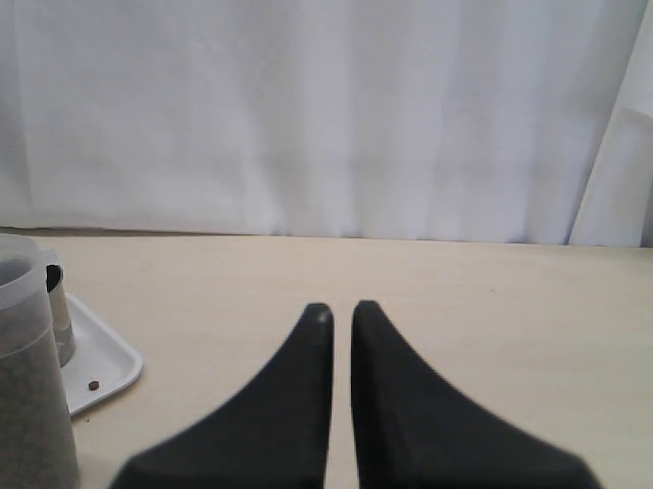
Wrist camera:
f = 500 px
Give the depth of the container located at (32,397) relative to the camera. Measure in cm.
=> It's roughly 28.0 centimetres from the lens.
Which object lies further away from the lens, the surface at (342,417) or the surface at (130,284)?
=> The surface at (130,284) is farther.
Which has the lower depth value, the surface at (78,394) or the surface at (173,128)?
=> The closer one is the surface at (78,394).
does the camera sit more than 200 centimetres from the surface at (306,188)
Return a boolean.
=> False
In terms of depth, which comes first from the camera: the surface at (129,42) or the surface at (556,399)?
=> Going with the surface at (556,399).
